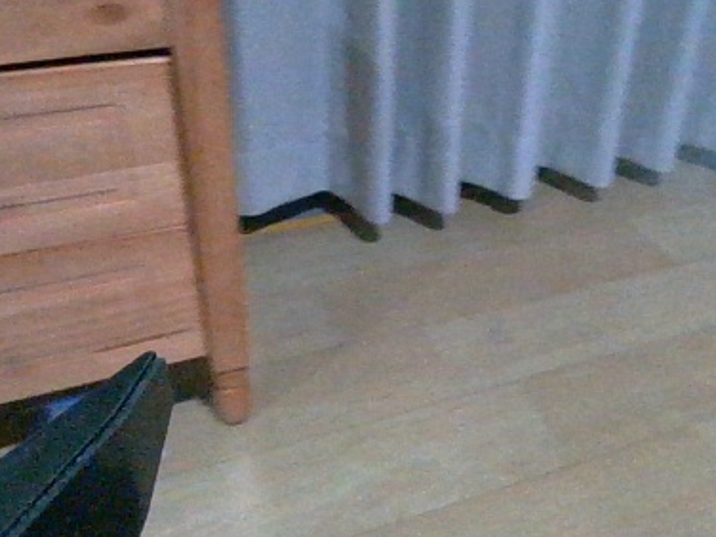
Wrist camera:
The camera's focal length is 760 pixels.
> Tell me: the wooden floor at (x=558, y=393) or pixel (x=25, y=509), which is nearer the camera?
pixel (x=25, y=509)
> More than 50 centimetres between the camera and pixel (x=349, y=42)? Reply YES or NO.
YES
> In this picture, how far from the camera is pixel (x=101, y=231) in centimetres? Number only.
57.4
